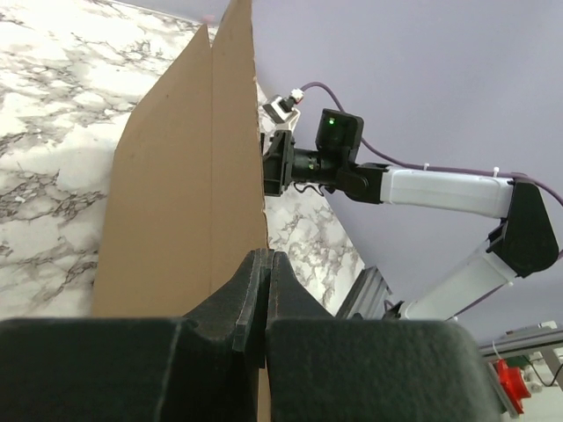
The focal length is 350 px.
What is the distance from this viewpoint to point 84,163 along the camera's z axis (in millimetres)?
425

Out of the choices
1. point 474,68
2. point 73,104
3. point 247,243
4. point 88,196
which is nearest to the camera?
point 247,243

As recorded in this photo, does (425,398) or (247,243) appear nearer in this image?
(425,398)

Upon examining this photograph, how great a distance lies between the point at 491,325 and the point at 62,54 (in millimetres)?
1022

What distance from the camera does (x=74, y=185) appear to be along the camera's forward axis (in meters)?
0.40

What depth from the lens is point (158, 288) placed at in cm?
23.8

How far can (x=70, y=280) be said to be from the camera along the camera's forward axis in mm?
357

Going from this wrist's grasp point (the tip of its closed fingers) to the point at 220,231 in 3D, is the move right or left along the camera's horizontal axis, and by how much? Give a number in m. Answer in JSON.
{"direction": "left", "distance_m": 0.029}

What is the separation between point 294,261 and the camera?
677 mm

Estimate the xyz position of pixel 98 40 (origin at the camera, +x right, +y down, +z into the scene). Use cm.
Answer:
(-28.9, -27.1, 52.9)

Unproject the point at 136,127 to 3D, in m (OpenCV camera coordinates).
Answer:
(-0.166, -0.098, 0.386)

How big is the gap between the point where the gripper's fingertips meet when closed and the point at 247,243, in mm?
21

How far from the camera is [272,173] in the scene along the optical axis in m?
0.53

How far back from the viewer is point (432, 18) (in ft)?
2.33

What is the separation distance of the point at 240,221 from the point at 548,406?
170.2cm

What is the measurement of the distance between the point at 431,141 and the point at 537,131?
0.20m

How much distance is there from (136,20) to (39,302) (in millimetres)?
529

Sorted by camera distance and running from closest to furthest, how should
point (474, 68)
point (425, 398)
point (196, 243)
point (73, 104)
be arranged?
point (425, 398)
point (196, 243)
point (73, 104)
point (474, 68)

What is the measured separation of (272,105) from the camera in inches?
21.65

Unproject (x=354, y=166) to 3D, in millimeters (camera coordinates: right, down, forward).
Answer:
(116, -81, 575)

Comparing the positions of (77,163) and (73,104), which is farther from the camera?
(73,104)

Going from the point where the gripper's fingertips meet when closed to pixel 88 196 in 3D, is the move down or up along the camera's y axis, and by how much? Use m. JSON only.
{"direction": "up", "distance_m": 0.041}

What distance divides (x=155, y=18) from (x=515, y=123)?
0.76 m

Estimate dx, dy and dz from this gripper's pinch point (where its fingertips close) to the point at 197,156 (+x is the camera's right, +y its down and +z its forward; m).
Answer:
(-0.053, -0.059, 0.089)

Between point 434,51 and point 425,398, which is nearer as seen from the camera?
point 425,398

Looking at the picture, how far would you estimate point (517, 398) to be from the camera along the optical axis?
1.29 m

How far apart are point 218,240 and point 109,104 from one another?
0.41 metres
